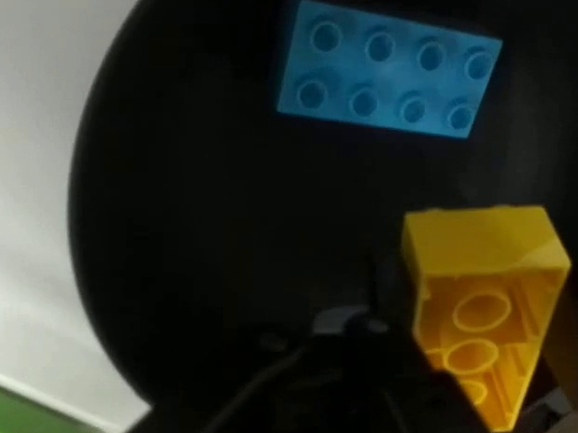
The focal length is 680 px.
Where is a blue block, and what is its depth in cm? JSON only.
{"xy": [386, 71], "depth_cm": 19.8}
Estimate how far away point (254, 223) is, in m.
0.227
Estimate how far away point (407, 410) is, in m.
0.094
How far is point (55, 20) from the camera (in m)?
0.184
